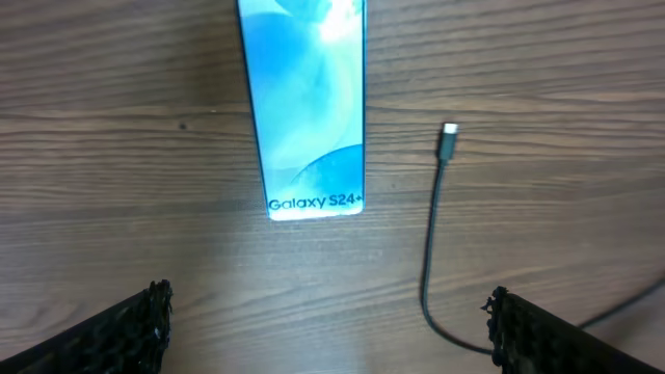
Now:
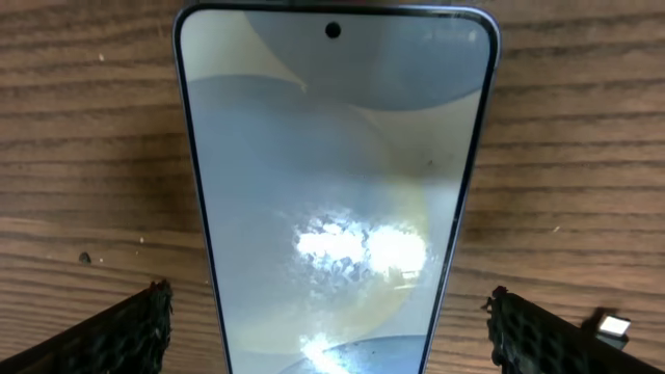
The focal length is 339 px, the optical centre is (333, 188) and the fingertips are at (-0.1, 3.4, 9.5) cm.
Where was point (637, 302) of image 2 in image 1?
[461, 117]
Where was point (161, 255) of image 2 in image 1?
[224, 118]
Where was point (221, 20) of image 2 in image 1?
out of view
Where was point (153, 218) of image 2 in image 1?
[218, 97]
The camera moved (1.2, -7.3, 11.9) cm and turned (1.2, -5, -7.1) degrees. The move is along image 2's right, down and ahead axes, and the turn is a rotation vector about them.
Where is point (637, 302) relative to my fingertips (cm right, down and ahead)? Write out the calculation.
Same point in image 1: (461, 117)
Lens distortion: small
Corrected for the turn = (461, 117) rotated by (-1.2, 5, 7.1) degrees = (503, 141)
Disparity in y = 141 - 302 = -161 px
Pixels from centre = 141 - 188 = -47 px
Depth = (focal length × move down - pixels from centre × move ahead) / disparity = (339 × (-7.3) - (-47) × 11.9) / (-161) = (-2474.7 - (-559.3)) / (-161) = -1915.4 / (-161) = 11.9 cm
Right of the camera ≈ 10.8 cm
Down from the camera ≈ 4.1 cm
From the fingertips = (right, down, depth) - fingertips = (10.8, 4.1, 11.9) - (-0.1, 3.4, 9.5) = (10.9, 0.7, 2.4) cm
Is that point where the fingertips would close? no
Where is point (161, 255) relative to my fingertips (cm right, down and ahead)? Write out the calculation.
Same point in image 1: (224, 118)
Lens distortion: small
Corrected for the turn = (224, 118) rotated by (-1.2, 5, 7.1) degrees = (265, 116)
Disparity in y = 116 - 255 = -139 px
Pixels from centre = 116 - 188 = -72 px
Depth = (focal length × move down - pixels from centre × move ahead) / disparity = (339 × (-7.3) - (-72) × 11.9) / (-139) = (-2474.7 - (-856.8)) / (-139) = -1617.9 / (-139) = 11.6 cm
Right of the camera = (x - centre x) × depth / focal length = (161 - 333) × 11.6 / 339 = -5.9 cm
Down from the camera = (y - centre y) × depth / focal length = (255 - 188) × 11.6 / 339 = 2.3 cm
From the fingertips = (right, down, depth) - fingertips = (-5.9, 2.3, 11.6) - (-0.1, 3.4, 9.5) = (-5.8, -1.1, 2.1) cm
Is that point where the fingertips would close? no
